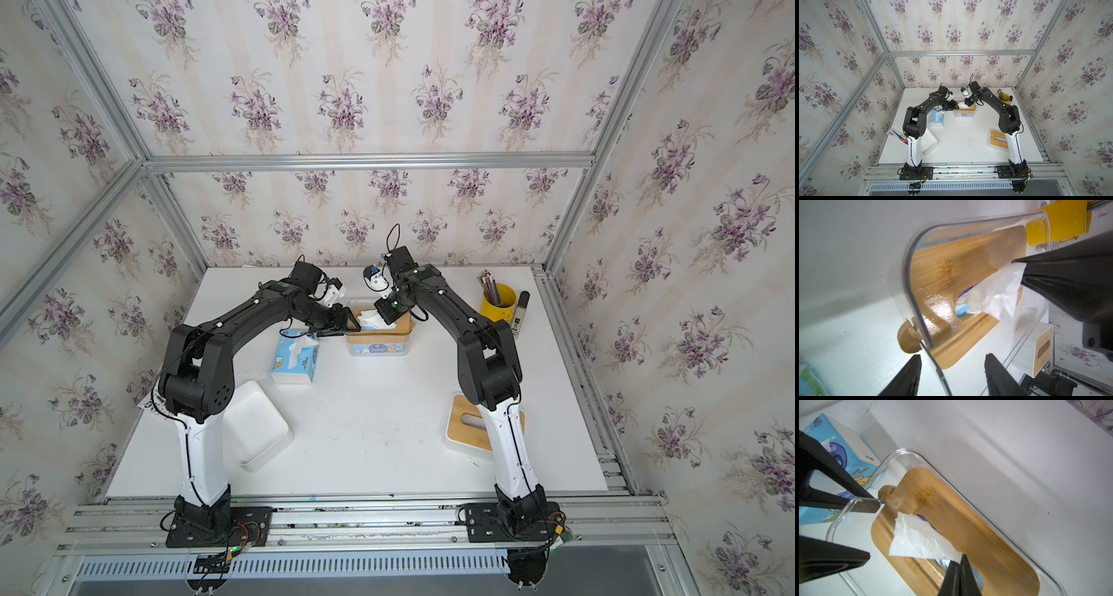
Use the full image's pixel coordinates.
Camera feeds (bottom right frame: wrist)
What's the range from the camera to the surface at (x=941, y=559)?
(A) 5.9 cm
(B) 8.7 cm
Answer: B
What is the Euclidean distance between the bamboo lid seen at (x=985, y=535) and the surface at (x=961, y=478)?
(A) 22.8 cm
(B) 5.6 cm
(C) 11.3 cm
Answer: C
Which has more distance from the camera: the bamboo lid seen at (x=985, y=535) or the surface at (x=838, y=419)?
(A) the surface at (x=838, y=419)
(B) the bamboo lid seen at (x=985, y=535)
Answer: A
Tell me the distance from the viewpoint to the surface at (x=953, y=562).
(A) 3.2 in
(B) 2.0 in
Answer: A
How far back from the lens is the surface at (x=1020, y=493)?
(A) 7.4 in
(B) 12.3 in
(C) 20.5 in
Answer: A
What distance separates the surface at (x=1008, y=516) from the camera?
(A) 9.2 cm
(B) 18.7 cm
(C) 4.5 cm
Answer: B
